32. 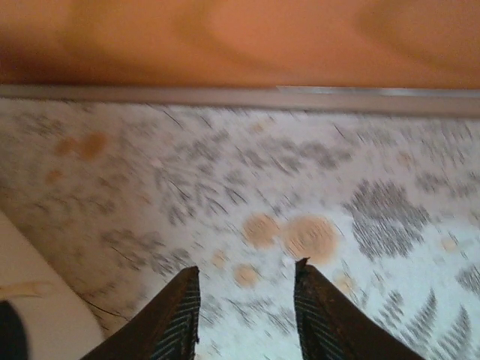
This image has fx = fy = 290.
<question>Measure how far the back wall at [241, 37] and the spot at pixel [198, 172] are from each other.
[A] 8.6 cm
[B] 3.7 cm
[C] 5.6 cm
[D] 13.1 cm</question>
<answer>D</answer>
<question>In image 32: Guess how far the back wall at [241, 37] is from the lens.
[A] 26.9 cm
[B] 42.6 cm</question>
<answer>A</answer>
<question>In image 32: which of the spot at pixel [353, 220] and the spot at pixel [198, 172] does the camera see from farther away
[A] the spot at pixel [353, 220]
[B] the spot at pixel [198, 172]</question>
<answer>B</answer>
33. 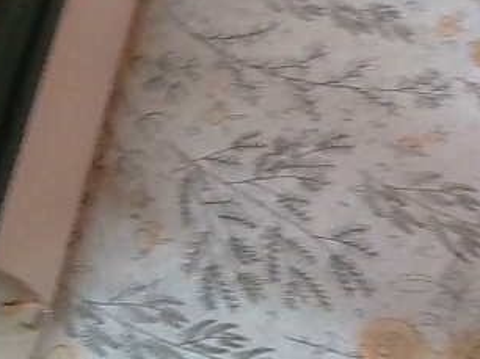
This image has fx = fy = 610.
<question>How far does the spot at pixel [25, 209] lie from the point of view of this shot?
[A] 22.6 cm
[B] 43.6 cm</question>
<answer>A</answer>
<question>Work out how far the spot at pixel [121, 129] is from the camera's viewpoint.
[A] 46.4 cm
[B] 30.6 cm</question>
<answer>B</answer>
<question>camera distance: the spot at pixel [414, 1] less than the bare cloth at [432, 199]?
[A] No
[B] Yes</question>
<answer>A</answer>
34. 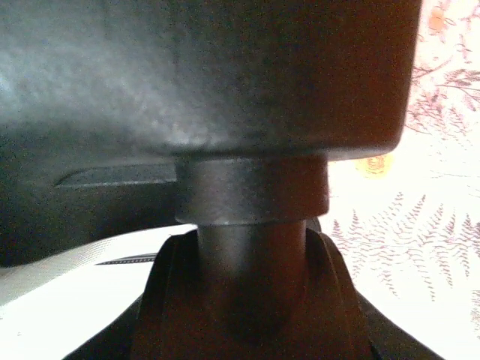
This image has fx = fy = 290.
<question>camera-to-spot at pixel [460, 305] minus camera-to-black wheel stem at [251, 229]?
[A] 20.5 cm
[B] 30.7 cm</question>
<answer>A</answer>
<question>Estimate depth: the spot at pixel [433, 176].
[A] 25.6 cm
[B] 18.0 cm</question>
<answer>A</answer>
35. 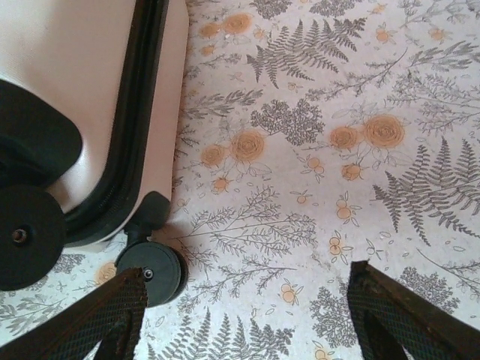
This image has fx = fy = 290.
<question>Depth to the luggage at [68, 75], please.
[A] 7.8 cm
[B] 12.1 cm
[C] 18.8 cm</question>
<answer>C</answer>
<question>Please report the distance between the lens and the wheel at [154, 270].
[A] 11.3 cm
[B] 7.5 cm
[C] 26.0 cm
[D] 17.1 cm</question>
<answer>C</answer>
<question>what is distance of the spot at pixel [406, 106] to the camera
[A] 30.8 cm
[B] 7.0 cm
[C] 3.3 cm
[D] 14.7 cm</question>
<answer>A</answer>
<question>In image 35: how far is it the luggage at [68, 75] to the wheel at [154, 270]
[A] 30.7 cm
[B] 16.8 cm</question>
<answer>B</answer>
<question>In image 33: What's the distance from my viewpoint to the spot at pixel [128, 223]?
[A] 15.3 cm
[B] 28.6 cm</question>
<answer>B</answer>
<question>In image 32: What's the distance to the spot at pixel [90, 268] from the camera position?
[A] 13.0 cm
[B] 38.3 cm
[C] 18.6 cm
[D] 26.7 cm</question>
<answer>D</answer>
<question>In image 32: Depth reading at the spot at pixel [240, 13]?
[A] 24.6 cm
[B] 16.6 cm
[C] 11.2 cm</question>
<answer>A</answer>
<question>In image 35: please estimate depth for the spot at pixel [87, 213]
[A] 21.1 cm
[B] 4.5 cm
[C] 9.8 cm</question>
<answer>A</answer>
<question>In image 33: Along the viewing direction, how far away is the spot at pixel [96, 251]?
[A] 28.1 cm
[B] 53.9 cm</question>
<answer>A</answer>
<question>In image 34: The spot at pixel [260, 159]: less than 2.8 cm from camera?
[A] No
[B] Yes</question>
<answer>A</answer>
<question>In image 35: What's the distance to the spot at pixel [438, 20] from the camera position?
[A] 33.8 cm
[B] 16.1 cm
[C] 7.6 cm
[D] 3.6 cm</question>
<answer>A</answer>
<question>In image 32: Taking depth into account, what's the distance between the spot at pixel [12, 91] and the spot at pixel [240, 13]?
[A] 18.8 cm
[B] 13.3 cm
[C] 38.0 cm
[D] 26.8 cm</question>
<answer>C</answer>
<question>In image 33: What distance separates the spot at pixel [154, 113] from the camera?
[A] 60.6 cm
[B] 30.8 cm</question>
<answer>B</answer>
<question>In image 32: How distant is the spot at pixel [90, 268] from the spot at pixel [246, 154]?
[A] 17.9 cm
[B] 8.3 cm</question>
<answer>A</answer>
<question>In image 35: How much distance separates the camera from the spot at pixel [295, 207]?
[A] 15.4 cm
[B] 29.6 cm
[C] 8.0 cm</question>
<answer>B</answer>
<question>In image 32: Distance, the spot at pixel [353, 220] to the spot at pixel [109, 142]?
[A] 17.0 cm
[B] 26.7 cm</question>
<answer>B</answer>
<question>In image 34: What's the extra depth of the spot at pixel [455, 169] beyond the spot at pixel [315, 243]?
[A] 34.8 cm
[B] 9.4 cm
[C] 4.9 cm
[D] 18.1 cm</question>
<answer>D</answer>
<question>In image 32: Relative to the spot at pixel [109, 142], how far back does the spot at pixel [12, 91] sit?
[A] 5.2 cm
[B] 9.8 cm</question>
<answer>B</answer>
